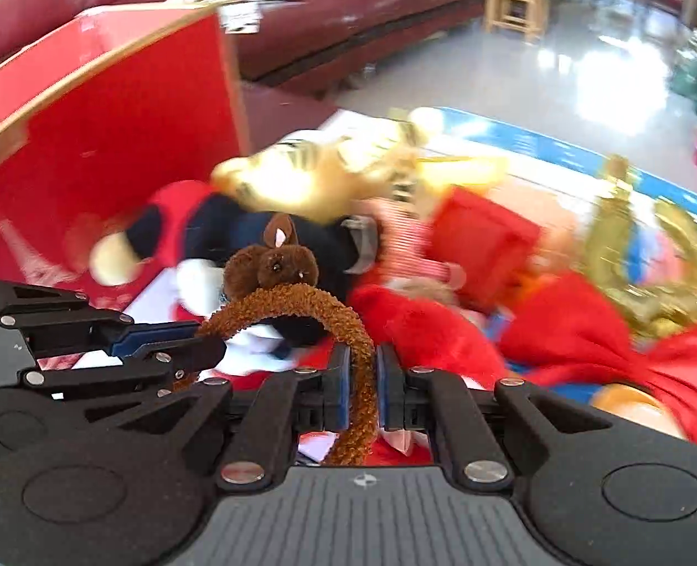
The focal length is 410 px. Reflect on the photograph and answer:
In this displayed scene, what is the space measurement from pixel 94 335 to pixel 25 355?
0.055 meters

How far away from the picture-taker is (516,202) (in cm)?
33.0

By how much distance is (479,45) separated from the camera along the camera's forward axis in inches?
78.06

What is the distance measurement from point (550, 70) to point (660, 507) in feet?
7.496

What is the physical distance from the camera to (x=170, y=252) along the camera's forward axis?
26.8cm

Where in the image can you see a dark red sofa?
(354, 5)

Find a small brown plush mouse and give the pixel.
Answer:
[271,271]

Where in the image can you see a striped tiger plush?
(310,171)

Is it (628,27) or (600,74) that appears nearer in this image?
(600,74)

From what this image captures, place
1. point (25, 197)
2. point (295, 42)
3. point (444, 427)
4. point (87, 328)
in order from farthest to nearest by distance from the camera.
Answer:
1. point (295, 42)
2. point (25, 197)
3. point (87, 328)
4. point (444, 427)

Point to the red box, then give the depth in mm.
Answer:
(105, 144), 262 mm

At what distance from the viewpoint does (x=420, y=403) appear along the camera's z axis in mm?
91

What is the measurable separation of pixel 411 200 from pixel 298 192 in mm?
113

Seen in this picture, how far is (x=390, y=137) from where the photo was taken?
0.314 metres

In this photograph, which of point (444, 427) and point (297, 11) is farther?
point (297, 11)

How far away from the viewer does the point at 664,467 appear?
50 mm

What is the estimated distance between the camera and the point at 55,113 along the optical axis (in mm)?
212

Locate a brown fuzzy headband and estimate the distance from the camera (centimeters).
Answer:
(310, 304), 13.7 centimeters

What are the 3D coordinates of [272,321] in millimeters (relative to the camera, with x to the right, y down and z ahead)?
(-45, 23, 241)

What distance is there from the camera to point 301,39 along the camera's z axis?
1169 millimetres

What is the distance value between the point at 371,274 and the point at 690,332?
0.690 ft

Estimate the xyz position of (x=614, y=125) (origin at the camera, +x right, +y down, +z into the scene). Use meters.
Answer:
(1.131, -0.658, 1.404)
